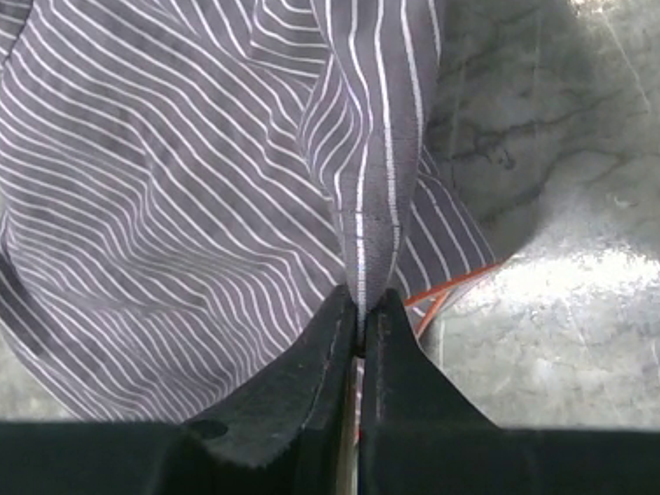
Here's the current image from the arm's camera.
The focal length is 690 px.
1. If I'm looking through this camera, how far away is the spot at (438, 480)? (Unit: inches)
about 1.3 inches
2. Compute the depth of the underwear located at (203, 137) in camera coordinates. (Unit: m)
about 0.261 metres
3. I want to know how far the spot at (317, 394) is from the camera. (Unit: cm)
about 8.9 centimetres
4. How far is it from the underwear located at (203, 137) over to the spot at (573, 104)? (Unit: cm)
about 14.1 centimetres
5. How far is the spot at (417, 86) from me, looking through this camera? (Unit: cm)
about 16.3 centimetres
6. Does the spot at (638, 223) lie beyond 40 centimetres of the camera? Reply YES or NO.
NO
